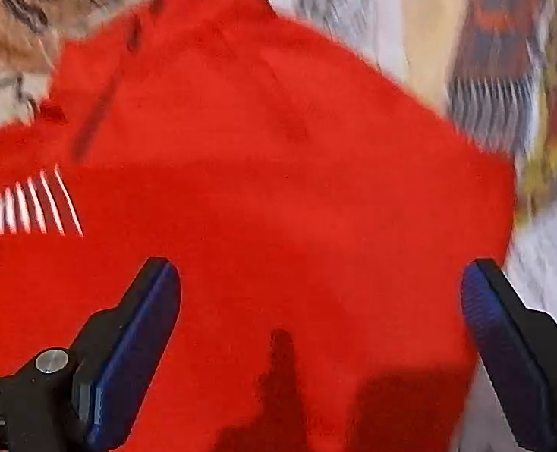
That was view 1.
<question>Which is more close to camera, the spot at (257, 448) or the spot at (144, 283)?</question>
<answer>the spot at (144, 283)</answer>
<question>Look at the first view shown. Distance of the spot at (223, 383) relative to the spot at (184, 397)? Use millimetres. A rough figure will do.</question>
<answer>21 millimetres</answer>
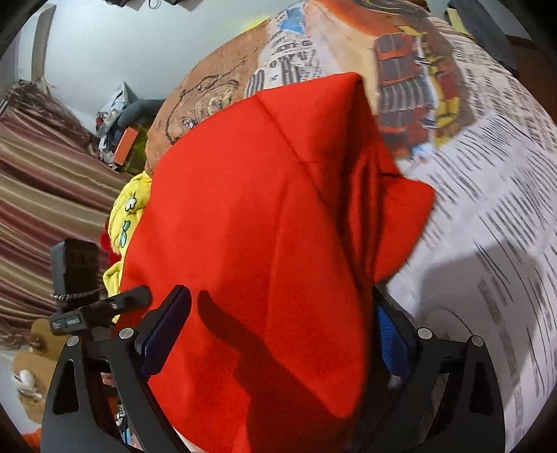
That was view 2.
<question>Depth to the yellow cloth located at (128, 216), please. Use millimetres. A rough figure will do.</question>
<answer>482 millimetres</answer>
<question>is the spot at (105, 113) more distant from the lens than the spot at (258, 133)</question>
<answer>yes</answer>
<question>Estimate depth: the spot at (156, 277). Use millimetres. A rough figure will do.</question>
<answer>155 millimetres</answer>
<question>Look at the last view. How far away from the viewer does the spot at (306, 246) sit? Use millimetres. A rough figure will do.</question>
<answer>86 millimetres</answer>
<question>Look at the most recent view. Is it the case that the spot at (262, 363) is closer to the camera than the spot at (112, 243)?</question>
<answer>yes</answer>
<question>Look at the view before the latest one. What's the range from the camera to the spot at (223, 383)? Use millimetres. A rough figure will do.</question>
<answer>204 millimetres</answer>
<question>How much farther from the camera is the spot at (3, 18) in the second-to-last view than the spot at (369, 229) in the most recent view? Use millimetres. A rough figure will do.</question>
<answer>313 millimetres</answer>
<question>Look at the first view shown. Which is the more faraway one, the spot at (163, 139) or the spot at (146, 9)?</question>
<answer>the spot at (146, 9)</answer>
